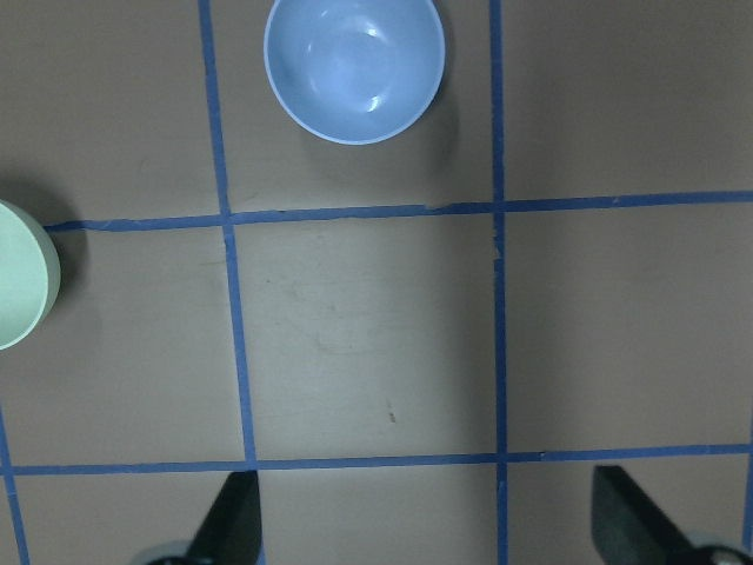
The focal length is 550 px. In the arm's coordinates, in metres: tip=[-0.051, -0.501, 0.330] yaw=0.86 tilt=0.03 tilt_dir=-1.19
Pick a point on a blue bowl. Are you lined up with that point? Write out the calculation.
Blue bowl: at (354, 65)
Where the gripper would land: (400, 296)
Gap right in the image ≈ -0.035 m
Gap up in the image ≈ 0.198 m
Image right, in the arm's axes = (cos(yaw), sin(yaw)) = (cos(0.86), sin(0.86)) = (0.652, 0.758)
Image up, in the arm's axes = (-sin(yaw), cos(yaw)) = (-0.758, 0.652)
Move = gap right × image right + gap up × image up = -0.035 × (0.652, 0.758) + 0.198 × (-0.758, 0.652) = (-0.173, 0.103) m
Goal = tip + move = (-0.051, -0.501) + (-0.173, 0.103) = (-0.224, -0.398) m
Distance to move = √((-0.173)² + 0.103²) = 0.201 m
Lined up (within 0.02 m)? 0.201 ≥ 0.02, so no
